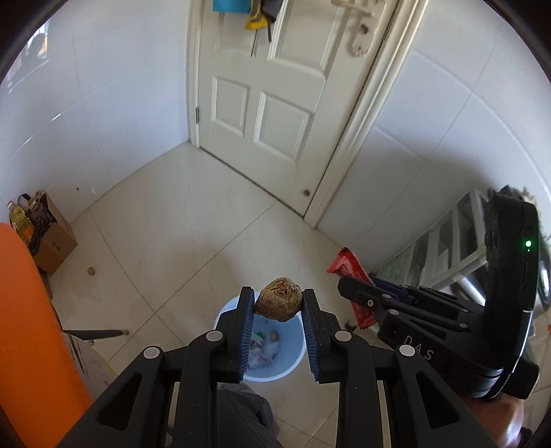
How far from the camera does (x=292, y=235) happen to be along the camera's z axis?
1029mm

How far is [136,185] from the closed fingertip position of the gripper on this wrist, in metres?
1.190

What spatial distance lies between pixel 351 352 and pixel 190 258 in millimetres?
900

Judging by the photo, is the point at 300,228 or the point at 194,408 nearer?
the point at 194,408

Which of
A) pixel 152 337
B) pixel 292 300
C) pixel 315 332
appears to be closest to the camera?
pixel 315 332

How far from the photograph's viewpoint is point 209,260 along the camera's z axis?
88.7cm

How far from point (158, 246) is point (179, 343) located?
430mm

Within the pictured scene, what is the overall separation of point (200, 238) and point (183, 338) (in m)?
0.443

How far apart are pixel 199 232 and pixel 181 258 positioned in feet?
0.484

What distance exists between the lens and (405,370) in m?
0.049

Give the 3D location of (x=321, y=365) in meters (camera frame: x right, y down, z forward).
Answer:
(0.017, 0.046, 0.063)

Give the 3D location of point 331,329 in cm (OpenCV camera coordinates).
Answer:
(2.4, 3.9, 7.8)

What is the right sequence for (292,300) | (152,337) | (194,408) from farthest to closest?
1. (152,337)
2. (292,300)
3. (194,408)

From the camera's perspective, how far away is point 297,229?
1053 mm

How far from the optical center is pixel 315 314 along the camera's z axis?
88 mm

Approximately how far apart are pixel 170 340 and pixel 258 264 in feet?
1.620

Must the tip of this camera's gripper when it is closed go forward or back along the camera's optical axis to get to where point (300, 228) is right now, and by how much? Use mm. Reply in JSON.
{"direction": "forward", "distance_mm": 930}

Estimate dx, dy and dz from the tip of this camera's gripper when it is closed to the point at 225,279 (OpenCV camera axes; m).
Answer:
(-0.198, 0.163, 0.727)

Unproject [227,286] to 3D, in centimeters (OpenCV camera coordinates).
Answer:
(-18.6, 22.4, 84.6)

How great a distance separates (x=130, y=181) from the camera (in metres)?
1.004

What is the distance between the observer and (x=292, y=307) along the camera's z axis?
0.332 ft

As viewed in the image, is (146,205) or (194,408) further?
(146,205)

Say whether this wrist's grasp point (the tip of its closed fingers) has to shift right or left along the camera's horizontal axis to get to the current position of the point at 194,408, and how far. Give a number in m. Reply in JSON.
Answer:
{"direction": "left", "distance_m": 0.021}

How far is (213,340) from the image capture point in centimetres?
6.8

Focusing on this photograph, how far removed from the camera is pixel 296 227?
3.470 feet

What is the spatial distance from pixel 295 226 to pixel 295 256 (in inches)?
6.40

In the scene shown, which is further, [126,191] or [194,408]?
[126,191]
